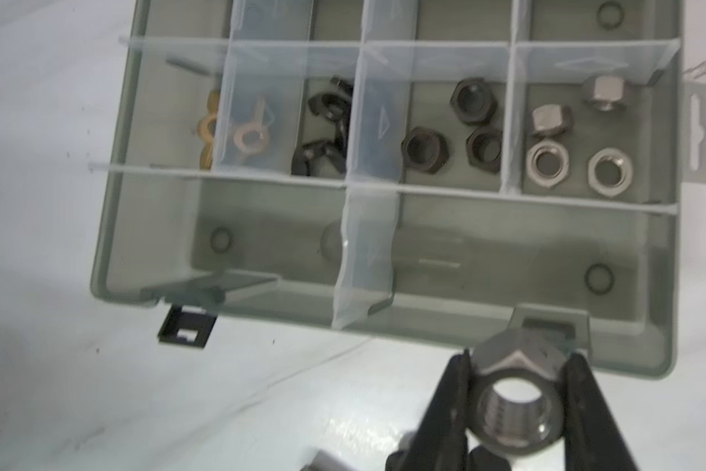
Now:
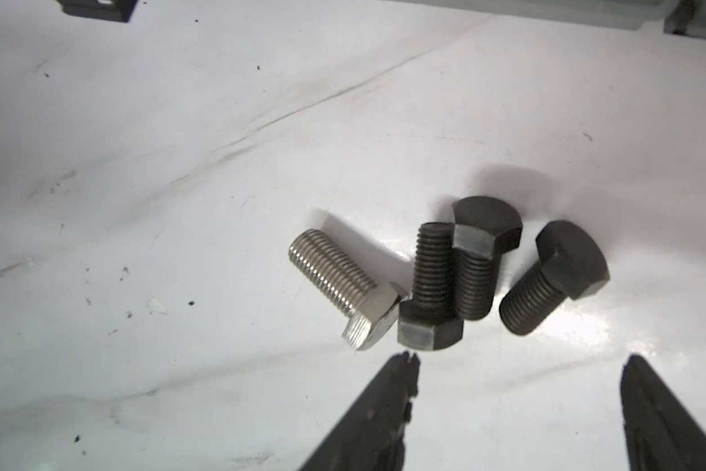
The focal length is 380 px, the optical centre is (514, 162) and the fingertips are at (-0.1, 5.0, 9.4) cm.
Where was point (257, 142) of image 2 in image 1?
[266, 397]
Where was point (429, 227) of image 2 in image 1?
[392, 459]
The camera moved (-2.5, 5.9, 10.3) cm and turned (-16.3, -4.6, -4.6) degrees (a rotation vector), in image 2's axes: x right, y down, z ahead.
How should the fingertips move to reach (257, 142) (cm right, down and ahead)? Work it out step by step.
Same point in image 1: (266, 397)
Lens distortion: small, but non-square pixels can throw off triangulation
Estimated depth: about 16.6 cm
Right of the camera = (x - centre x) * depth / focal length = (257 - 514) * 16.6 / 380 = -11.2 cm
Down from the camera = (y - centre y) * depth / focal length = (142 - 162) * 16.6 / 380 = -0.9 cm
Offset = (right, down, depth) - fingertips = (-11.2, -0.9, 16.6) - (-0.1, 5.0, 9.4) = (-11.1, -5.9, 7.2) cm
Between the fingers? no
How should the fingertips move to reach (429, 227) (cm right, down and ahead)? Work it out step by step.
Same point in image 1: (392, 459)
Lens distortion: small, but non-square pixels can throw off triangulation
Estimated depth: about 14.0 cm
Right of the camera = (x - centre x) * depth / focal length = (429 - 514) * 14.0 / 380 = -3.1 cm
Down from the camera = (y - centre y) * depth / focal length = (227 - 162) * 14.0 / 380 = 2.4 cm
Offset = (right, down, depth) - fingertips = (-3.1, 2.4, 14.0) - (-0.1, 5.0, 9.4) = (-3.0, -2.6, 4.6) cm
Between the fingers? no
